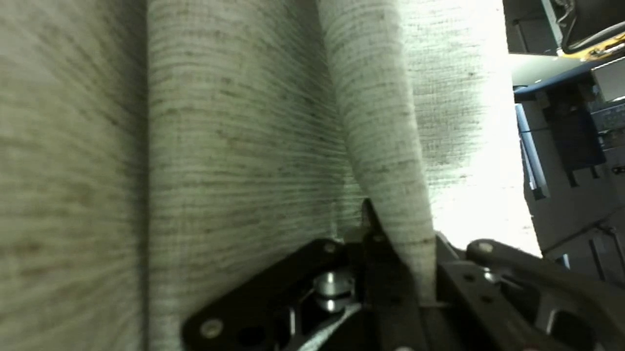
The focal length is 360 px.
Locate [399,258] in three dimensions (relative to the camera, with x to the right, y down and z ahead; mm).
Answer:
(26, 25, 109)

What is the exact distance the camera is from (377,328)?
0.251 ft

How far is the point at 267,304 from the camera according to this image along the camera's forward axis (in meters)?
0.093

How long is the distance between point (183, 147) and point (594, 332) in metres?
0.118

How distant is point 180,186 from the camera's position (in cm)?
9.5

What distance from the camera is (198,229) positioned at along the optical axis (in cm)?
9.7

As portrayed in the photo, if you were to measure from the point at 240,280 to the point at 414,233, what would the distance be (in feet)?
0.182

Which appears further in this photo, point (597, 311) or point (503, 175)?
point (503, 175)

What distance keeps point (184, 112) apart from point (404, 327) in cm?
7.6

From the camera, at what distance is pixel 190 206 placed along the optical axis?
96 mm

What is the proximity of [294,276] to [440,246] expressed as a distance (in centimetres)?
5.2

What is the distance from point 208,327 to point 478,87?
0.172 metres

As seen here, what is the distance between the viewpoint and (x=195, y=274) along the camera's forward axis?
0.096m

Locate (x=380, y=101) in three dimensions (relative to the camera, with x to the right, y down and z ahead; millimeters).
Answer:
(21, -23, 111)

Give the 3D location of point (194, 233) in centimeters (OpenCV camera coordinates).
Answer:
(-3.2, 1.5, 9.6)

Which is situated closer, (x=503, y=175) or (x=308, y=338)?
(x=308, y=338)

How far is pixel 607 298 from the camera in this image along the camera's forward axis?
94 mm

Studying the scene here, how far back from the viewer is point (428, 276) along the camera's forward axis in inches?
4.16

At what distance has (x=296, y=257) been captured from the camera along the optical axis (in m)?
0.114

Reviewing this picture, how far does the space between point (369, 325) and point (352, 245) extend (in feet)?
0.157
